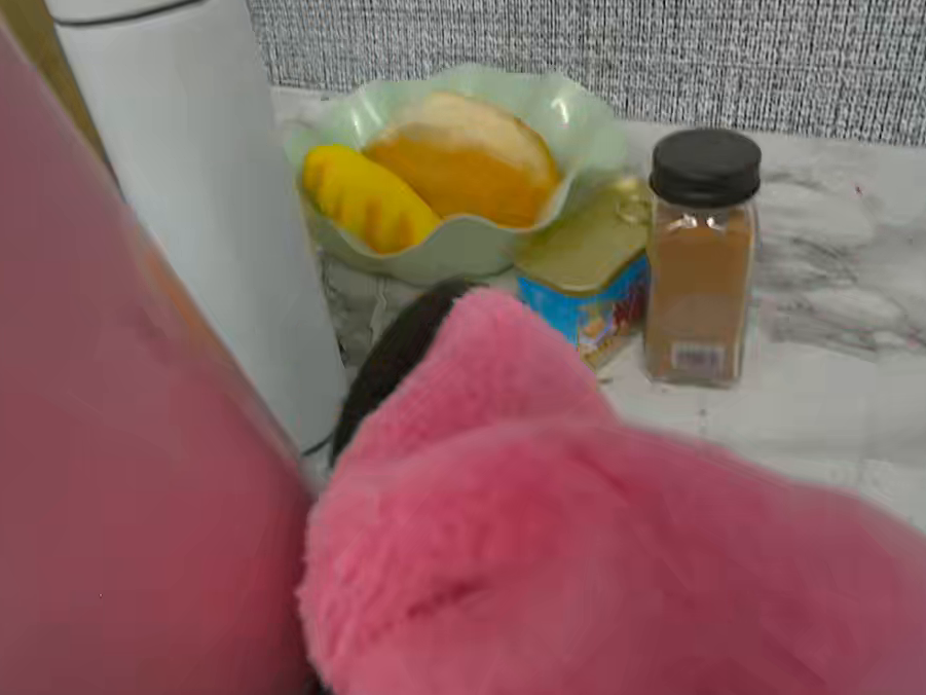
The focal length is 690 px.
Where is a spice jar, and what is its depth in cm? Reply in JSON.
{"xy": [707, 159], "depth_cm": 28.1}
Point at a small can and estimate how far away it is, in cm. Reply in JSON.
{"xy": [584, 266], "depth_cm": 33.4}
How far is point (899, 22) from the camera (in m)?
0.462
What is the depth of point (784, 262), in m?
0.393
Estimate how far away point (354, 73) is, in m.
0.755
